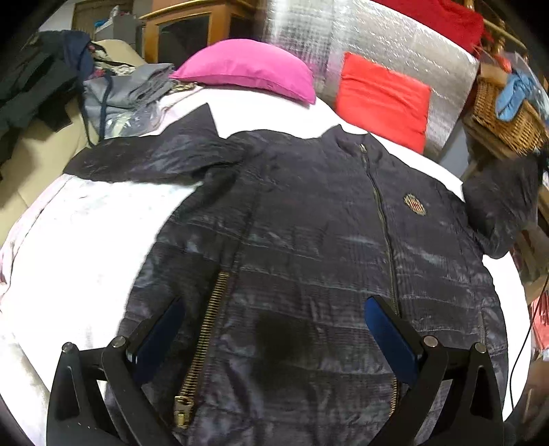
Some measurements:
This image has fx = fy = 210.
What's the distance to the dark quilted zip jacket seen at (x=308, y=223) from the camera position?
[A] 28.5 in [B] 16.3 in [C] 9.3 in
C
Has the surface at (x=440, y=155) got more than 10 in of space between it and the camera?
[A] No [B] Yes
B
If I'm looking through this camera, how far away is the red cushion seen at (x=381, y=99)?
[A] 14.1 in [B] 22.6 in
B
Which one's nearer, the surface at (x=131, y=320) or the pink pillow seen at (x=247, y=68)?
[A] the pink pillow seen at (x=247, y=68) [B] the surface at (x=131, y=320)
B
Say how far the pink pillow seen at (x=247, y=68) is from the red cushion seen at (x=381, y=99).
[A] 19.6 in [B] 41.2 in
A
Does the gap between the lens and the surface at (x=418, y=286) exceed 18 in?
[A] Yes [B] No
B
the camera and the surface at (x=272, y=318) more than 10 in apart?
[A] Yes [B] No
B
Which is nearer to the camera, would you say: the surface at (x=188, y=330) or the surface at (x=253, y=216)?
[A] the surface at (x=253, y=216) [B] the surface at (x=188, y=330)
B
